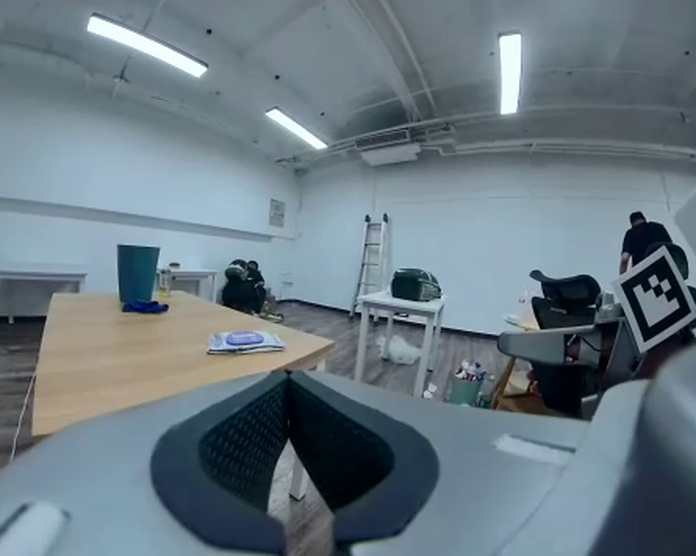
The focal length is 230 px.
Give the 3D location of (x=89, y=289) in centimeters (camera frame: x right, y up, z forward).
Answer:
(-307.7, -23.5, 179.9)

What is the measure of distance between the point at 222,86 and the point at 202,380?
3.558 m

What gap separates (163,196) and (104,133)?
1183 mm

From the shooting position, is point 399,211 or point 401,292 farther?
point 399,211

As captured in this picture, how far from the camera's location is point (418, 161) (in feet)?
13.206

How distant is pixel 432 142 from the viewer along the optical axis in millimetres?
3356

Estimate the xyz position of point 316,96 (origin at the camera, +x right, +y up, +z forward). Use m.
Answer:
(-0.328, 2.679, 2.893)

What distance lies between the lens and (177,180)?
2628 mm

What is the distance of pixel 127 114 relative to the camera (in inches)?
68.72

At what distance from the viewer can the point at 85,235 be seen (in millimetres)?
1673

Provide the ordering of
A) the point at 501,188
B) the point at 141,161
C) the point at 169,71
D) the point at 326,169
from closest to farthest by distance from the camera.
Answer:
the point at 169,71
the point at 141,161
the point at 501,188
the point at 326,169

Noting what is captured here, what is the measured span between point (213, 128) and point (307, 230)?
2808 millimetres

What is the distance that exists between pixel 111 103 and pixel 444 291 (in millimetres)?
5555

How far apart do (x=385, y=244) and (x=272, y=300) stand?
235.1 centimetres

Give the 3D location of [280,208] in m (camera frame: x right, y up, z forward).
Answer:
(-1.392, 1.489, 4.715)

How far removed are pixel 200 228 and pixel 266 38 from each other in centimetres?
284.2

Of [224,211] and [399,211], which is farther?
[399,211]

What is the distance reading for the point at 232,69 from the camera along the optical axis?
1.889m

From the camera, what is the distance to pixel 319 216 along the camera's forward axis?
4.922 meters

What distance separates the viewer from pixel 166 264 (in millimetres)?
2743

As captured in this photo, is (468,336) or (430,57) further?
(468,336)

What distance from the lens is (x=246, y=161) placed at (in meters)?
3.711

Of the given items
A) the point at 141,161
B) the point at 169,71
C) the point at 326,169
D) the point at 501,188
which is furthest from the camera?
the point at 326,169
